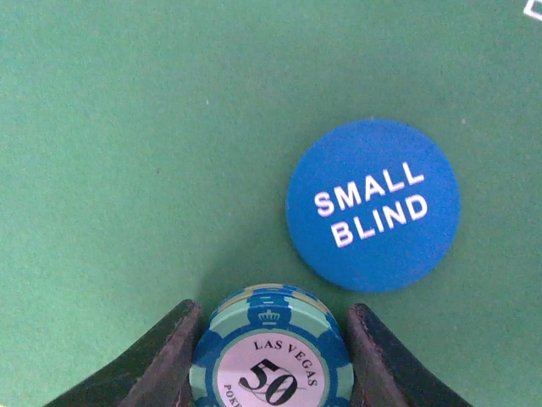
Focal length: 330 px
**For this image, determine the depth of the blue disc at (373, 201).
(a) 18.2 cm
(b) 9.1 cm**
b

**the blue disc at (373, 201) how wide
(a) 0.7 cm
(b) 1.3 cm
(c) 4.8 cm
(d) 2.5 cm**
c

